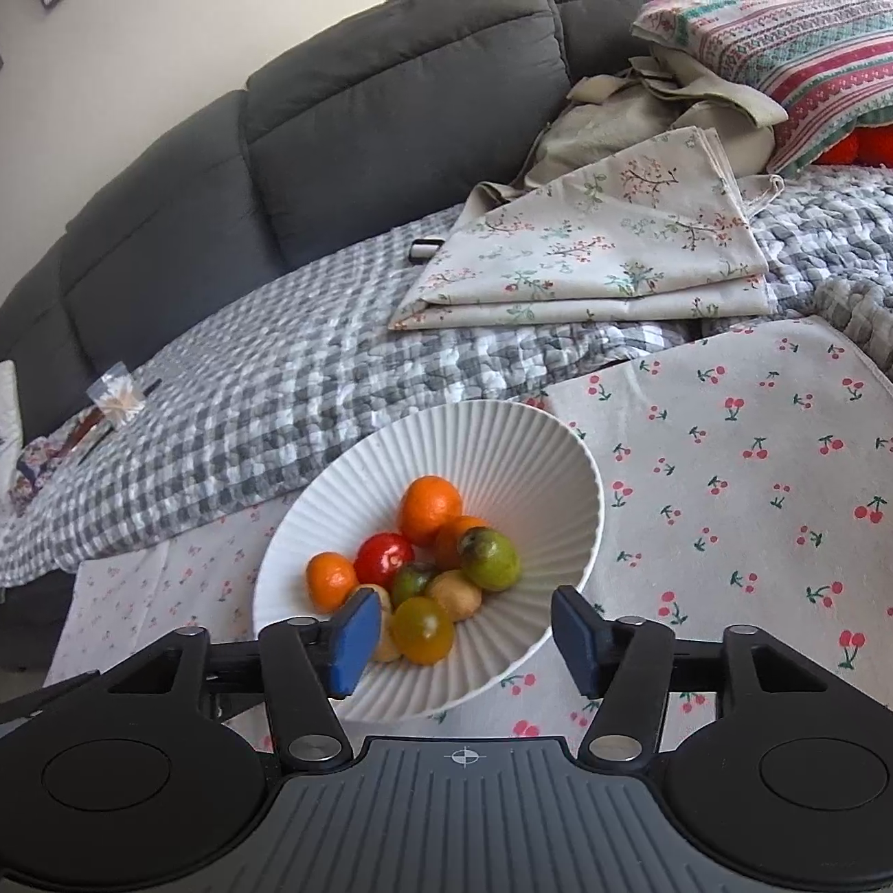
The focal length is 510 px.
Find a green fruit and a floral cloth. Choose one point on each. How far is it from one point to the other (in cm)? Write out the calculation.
Green fruit: pixel (490, 559), depth ≈ 23.9 cm
Floral cloth: pixel (643, 233), depth ≈ 38.8 cm
Offset across the image ≈ 28.4 cm
Depth offset = 38.8 - 23.9 = 14.9 cm
Total distance = sqrt(offset across the image^2 + depth offset^2) = sqrt(28.4^2 + 14.9^2) = 32.1 cm
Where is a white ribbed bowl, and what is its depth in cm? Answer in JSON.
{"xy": [521, 469], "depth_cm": 29.9}
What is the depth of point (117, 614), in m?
0.425
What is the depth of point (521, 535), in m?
0.278
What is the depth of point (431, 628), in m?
0.230
